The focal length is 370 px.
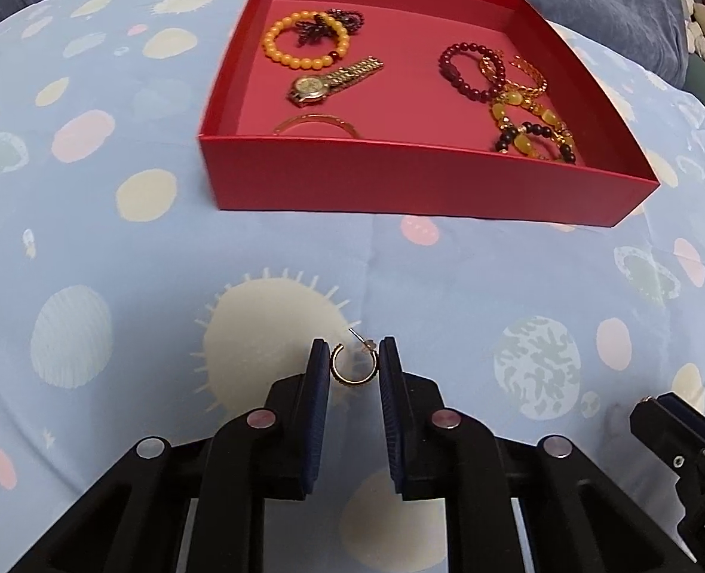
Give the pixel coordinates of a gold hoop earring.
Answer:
(352, 365)

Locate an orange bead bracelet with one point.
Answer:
[305, 42]

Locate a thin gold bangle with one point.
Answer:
(316, 122)

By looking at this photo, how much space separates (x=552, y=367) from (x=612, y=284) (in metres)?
0.075

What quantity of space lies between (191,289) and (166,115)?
0.117 m

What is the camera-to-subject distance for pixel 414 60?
23.5 centimetres

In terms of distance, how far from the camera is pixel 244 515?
0.050 meters

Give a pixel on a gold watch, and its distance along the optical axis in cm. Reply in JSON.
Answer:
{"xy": [334, 80], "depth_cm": 20.2}

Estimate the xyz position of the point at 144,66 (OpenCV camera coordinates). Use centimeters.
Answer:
(-15.3, -15.6, 20.1)

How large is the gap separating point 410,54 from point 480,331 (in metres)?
0.213

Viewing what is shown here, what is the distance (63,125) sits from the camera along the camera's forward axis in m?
0.171

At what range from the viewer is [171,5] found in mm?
242

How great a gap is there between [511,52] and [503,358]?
0.928ft

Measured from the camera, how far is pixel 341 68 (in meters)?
0.208

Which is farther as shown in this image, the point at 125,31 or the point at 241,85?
the point at 125,31

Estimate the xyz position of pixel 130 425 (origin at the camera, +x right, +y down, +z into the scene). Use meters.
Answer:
(-0.088, 0.057, 0.120)

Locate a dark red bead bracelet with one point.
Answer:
(465, 71)

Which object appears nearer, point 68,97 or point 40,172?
point 40,172

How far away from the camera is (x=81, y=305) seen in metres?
0.134

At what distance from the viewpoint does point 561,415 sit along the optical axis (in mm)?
146

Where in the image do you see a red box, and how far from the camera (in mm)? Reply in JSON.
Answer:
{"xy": [411, 190], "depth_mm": 157}

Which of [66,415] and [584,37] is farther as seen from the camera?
[584,37]

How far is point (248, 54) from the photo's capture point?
0.188 m
